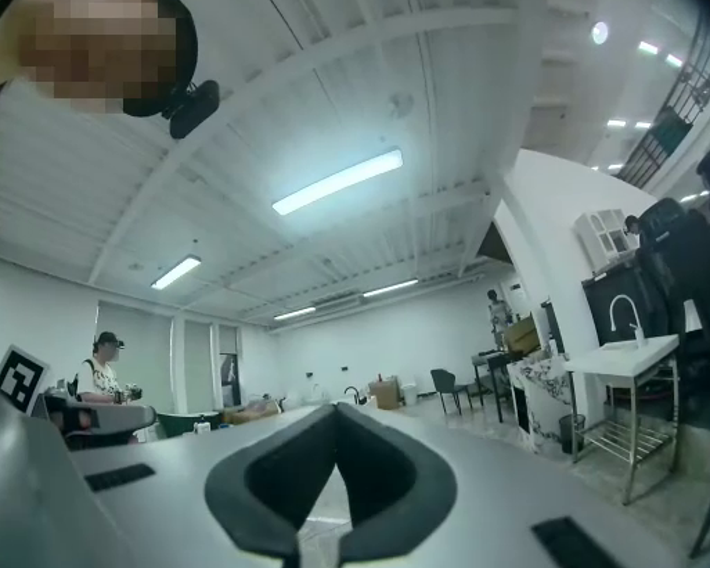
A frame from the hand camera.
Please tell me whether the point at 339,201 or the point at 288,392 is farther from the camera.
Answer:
The point at 288,392 sits farther back.
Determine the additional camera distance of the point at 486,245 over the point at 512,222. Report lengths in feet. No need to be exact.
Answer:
About 3 feet further away.
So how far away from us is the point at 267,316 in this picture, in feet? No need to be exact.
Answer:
Maybe 16 feet.
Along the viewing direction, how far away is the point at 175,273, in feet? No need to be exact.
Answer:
7 feet from the camera.
